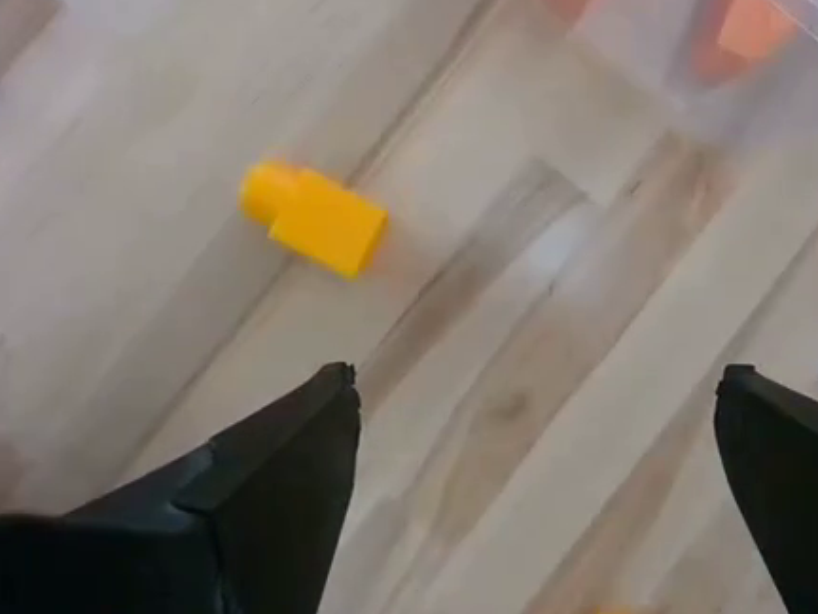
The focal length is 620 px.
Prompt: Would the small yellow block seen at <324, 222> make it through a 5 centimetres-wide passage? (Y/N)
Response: Y

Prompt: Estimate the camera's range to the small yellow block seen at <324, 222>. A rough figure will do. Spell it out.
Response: twenty-four centimetres

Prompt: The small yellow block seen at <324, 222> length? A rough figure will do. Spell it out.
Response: six centimetres

